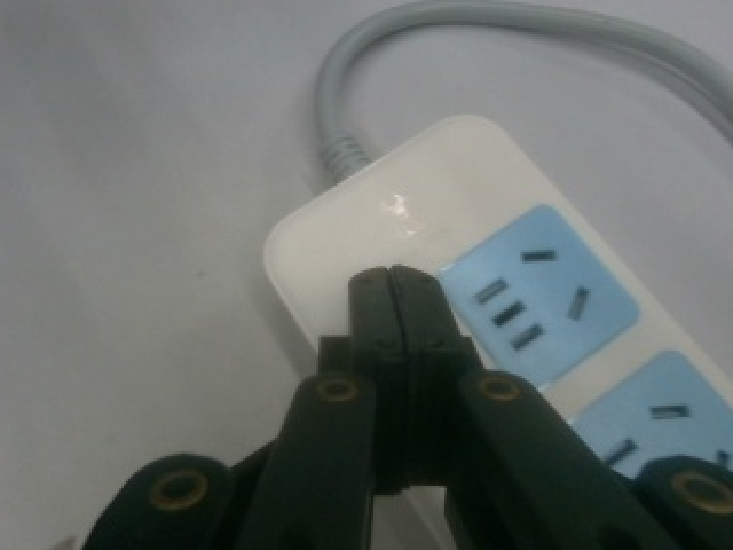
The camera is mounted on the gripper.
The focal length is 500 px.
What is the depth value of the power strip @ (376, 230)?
Approximately 12.1 centimetres.
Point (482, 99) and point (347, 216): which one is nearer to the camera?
Point (347, 216).
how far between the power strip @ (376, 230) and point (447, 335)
Approximately 4.7 centimetres.
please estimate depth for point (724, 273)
Approximately 14.7 centimetres.
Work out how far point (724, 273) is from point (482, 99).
Approximately 8.9 centimetres.
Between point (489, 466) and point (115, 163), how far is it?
Approximately 15.2 centimetres.
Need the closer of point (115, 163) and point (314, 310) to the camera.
Point (314, 310).
